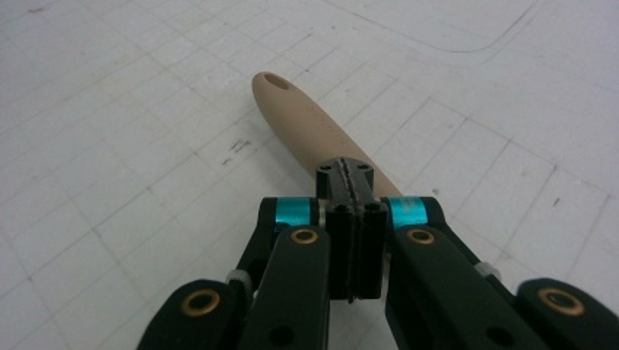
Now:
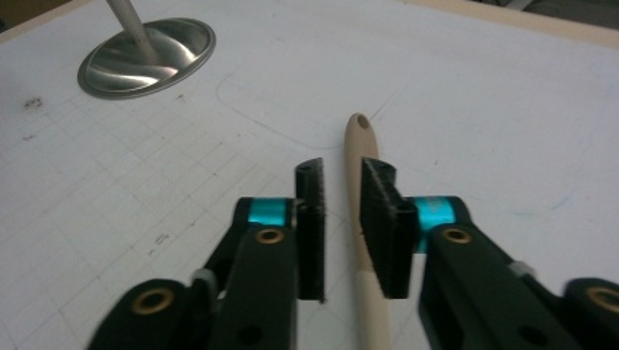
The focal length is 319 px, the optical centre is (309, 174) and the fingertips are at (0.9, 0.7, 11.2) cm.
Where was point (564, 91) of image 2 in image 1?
out of view
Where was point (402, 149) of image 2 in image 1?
[570, 60]
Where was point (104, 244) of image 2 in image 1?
[154, 146]
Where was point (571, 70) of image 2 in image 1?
out of view
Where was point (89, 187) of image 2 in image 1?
[127, 74]
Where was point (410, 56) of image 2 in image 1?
out of view
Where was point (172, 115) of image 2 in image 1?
[236, 0]
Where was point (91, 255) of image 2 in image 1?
[136, 159]
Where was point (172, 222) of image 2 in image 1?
[254, 125]
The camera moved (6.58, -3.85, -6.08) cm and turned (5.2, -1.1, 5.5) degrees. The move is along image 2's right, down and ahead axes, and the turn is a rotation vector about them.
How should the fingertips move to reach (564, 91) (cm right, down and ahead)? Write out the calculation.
Match in image 1: out of view, so can't triangulate
Estimated depth: about 24.1 cm
Right of the camera: about 19.5 cm
Down from the camera: about -6.4 cm
Offset = (right, down, depth) - fingertips = (19.5, -6.4, 24.1) - (0.9, 0.7, 11.2) = (18.6, -7.1, 12.9) cm
Between the fingers? no
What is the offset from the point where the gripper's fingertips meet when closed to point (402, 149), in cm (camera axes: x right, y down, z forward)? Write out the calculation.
Match in image 1: (570, 60)
Lens distortion: small
With the camera's turn undone = (570, 60) rotated by (-5.2, 1.1, -5.5) degrees = (561, 66)
Disparity in x = 561 - 402 = 159 px
Pixels from centre = 561 - 309 = 252 px
Depth = (focal length * move right - pixels from centre * move ahead) / disparity = (319 * 6.58 - 252 * (-6.08)) / 159 = (2099.02 - (-1532.16)) / 159 = 3631.18 / 159 = 22.8 cm
Right of the camera = (x - centre x) * depth / focal length = (402 - 309) * 22.8 / 319 = 6.6 cm
Down from the camera = (y - centre y) * depth / focal length = (149 - 174) * 22.8 / 319 = -1.8 cm
Offset = (right, down, depth) - fingertips = (6.6, -1.8, 22.8) - (0.9, 0.7, 11.2) = (5.7, -2.5, 11.6) cm
Between the fingers? no
